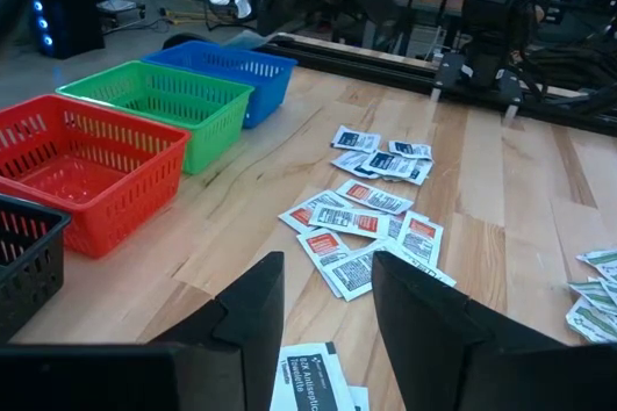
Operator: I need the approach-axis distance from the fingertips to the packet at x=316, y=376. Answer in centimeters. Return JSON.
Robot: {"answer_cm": 6.2}
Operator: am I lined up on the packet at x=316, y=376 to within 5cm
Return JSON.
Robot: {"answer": false}
